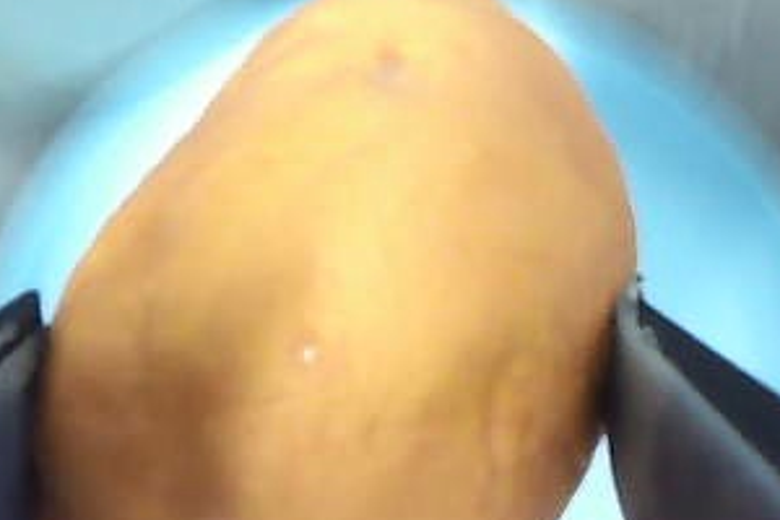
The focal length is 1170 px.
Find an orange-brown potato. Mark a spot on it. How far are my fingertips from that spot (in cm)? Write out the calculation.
Where the fingertips would meet: at (324, 323), depth ≈ 13.4 cm
Orange-brown potato: at (323, 373), depth ≈ 9.9 cm
Ahead = object depth - fingertip depth = 9.9 - 13.4 = -3.5 cm
Right of the fingertips ≈ 0.0 cm
Down from the fingertips ≈ -0.3 cm
Straight-line distance = sqrt(ahead^2 + right^2 + down^2) = sqrt((-3.5)^2 + 0.0^2 + (-0.3)^2) = 3.5 cm
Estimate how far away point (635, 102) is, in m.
0.283
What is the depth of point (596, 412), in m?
0.123
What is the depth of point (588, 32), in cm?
28.8
